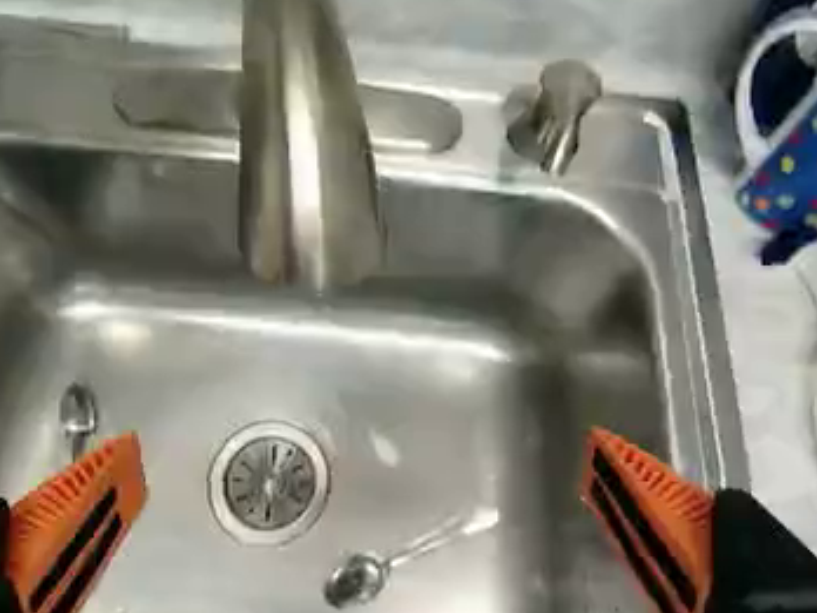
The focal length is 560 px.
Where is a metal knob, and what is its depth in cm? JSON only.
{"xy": [543, 130], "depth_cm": 40.8}
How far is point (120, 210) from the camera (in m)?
0.478
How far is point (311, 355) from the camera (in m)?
0.563
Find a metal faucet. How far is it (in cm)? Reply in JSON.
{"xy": [308, 198], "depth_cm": 17.8}
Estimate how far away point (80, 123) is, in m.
0.419
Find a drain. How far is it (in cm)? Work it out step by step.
Position in the image: (268, 480)
Edges: (268, 421), (268, 543)
Apparent size = 543 - 421 = 122 px
True size ≈ 11.1 cm
Distance from the camera = focal length · true size / apparent size = 560 · 11.1 / 122 = 51.0 cm
